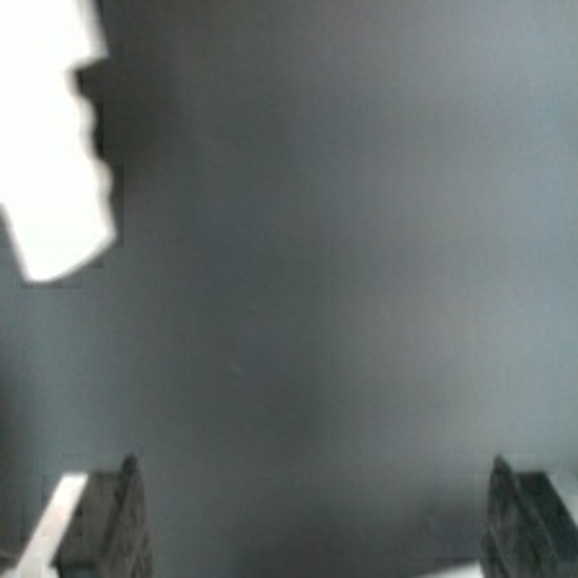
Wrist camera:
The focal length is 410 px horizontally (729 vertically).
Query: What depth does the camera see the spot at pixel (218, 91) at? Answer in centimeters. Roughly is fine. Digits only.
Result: 12
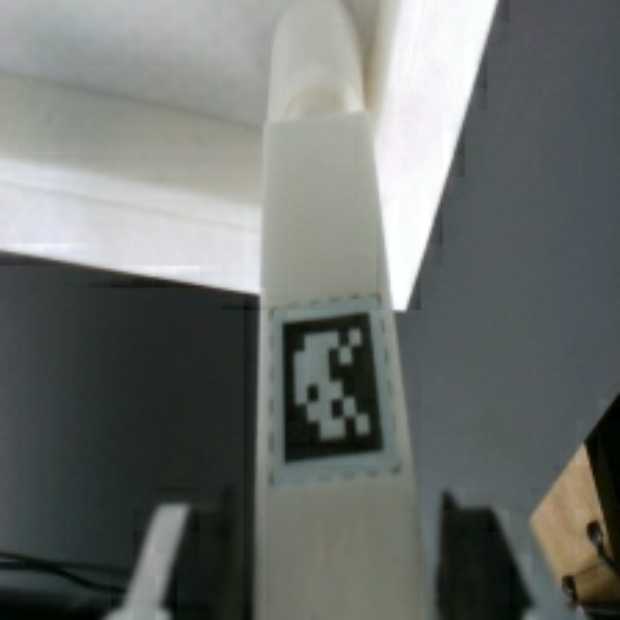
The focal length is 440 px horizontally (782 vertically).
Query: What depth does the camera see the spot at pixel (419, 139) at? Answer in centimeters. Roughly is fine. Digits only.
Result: 15
